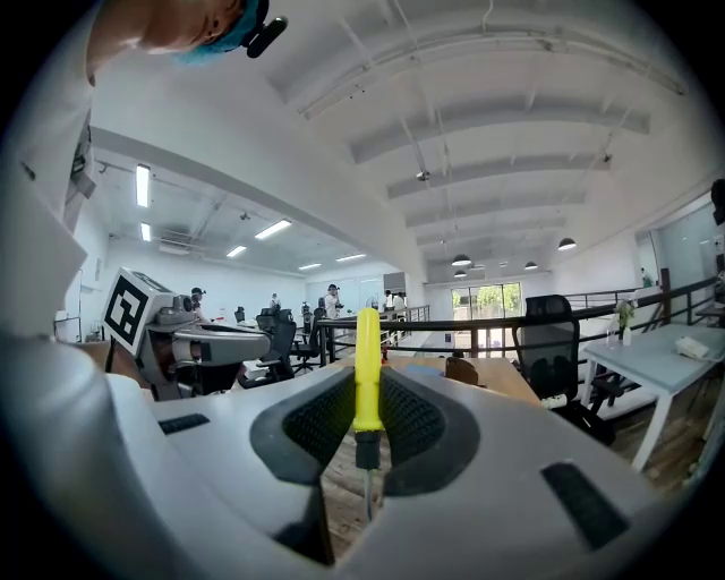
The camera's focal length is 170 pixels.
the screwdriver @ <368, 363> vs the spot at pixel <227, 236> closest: screwdriver @ <368, 363>
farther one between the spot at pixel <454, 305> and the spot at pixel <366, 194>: spot at pixel <454, 305>
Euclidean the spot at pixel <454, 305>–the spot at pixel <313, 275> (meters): 5.57
